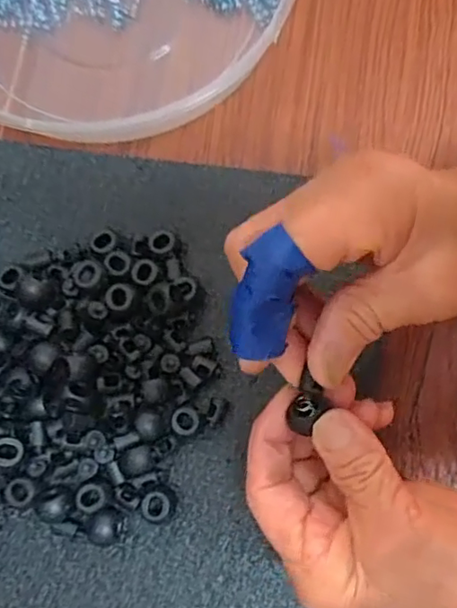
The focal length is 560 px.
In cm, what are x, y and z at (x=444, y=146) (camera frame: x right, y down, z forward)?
(13.0, -9.3, 32.3)

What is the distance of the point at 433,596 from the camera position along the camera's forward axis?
18.4 centimetres

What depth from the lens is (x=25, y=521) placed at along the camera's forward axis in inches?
11.48

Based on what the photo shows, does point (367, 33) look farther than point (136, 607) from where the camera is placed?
Yes

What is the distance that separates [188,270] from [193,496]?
119mm

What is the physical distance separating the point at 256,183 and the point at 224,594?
21.7 centimetres

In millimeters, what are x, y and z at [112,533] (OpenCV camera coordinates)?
(-54, 111, 274)

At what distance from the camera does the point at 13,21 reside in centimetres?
38.2

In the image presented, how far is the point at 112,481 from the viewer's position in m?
0.28

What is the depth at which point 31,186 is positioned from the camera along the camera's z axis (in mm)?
340

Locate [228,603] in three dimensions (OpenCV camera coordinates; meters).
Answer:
(0.001, 0.147, 0.265)

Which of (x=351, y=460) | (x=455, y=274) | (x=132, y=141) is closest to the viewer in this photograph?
(x=455, y=274)

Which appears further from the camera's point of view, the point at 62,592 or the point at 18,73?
the point at 18,73

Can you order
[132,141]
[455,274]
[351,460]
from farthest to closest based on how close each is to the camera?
[132,141] > [351,460] > [455,274]

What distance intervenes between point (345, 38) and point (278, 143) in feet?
0.28

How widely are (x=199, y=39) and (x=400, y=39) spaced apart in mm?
125

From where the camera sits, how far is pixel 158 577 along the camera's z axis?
275 mm

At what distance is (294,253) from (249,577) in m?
0.18

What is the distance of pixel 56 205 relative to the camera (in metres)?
0.34

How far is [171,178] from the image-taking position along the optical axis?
0.33 meters

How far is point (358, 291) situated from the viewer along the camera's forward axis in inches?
7.81

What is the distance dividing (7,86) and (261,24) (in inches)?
6.20

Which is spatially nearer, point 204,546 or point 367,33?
point 204,546
